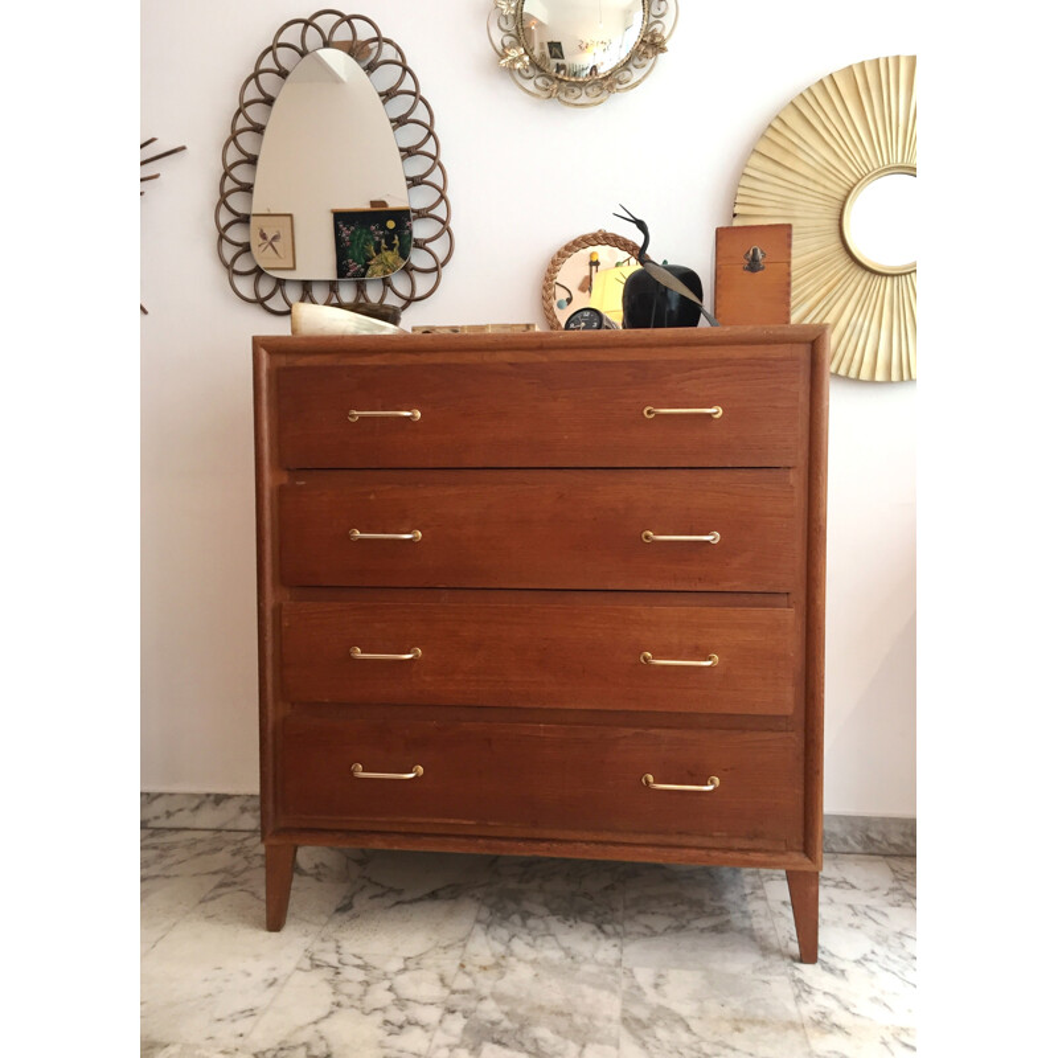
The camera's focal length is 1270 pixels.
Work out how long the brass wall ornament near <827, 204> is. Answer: 1.8ft
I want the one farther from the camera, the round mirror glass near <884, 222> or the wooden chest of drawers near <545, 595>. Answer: The round mirror glass
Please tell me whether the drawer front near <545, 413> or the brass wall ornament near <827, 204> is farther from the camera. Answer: The brass wall ornament
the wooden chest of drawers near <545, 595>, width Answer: 2.8ft
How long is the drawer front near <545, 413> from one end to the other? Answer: 2.6ft
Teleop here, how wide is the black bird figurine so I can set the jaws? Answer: 0.4ft
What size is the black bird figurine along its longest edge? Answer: 0.7ft
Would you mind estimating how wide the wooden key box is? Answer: 0.4ft
